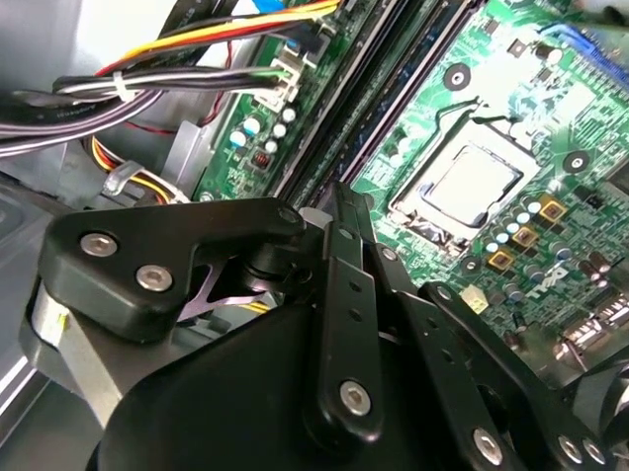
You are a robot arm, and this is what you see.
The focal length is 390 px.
The surface at (x=495, y=141) further away than the surface at (x=509, y=274)? No
What depth would a depth sensor at the camera report for the surface at (x=585, y=346) (cm)? Answer in a sentence. The camera is 24.4 cm from the surface at (x=585, y=346).
In terms of distance to the camera, which is greater: the surface at (x=169, y=170) or the surface at (x=359, y=428)? Answer in a sentence. The surface at (x=169, y=170), it's more distant.
Give an estimate of the distance between the surface at (x=509, y=274) and the surface at (x=120, y=144). Give it in cm. Tell me briefly. Around 23.6 cm.
Can you tell how far the surface at (x=307, y=222) is from the camera (cm)? Tell me briefly. 12.7 cm, roughly.
how far is it the surface at (x=307, y=222) to the surface at (x=359, y=428)
Give it in cm. Tell me briefly. Roughly 7.7 cm in a straight line.
How far from the camera would you say the surface at (x=120, y=144) is (cm)? Answer in a sentence. The depth is 21.6 cm.
